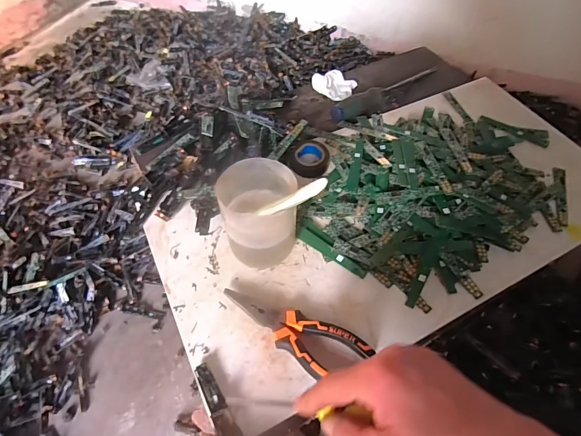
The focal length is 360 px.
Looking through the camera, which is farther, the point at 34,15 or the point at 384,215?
the point at 34,15

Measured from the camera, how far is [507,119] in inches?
21.75

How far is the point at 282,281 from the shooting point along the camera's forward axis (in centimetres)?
39.6

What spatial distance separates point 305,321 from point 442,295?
156 millimetres

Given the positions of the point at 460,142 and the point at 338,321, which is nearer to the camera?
the point at 338,321

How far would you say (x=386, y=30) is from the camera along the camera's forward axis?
1.180 meters

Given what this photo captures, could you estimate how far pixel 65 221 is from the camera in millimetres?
895

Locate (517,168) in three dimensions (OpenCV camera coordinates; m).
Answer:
(0.301, -0.066, 0.479)

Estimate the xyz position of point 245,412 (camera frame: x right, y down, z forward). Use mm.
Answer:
(-40, 172, 322)

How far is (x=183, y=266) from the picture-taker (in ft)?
1.299

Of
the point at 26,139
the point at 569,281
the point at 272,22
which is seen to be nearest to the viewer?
the point at 569,281

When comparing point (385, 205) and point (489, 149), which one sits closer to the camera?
point (385, 205)

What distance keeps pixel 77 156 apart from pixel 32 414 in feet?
2.090

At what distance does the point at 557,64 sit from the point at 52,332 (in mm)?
1516

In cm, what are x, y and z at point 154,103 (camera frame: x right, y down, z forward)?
(-43.8, -36.8, 115.9)

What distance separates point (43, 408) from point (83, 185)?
54.1 cm

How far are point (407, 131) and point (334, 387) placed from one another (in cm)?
34.9

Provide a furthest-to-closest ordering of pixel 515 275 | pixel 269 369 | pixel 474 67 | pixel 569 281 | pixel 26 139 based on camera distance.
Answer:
pixel 474 67
pixel 26 139
pixel 569 281
pixel 515 275
pixel 269 369

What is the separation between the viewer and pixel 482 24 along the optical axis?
1.048 m

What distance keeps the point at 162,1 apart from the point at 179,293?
141.6 cm

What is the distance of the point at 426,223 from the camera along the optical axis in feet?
1.326

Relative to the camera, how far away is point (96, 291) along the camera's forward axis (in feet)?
2.591

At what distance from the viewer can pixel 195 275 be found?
0.391m
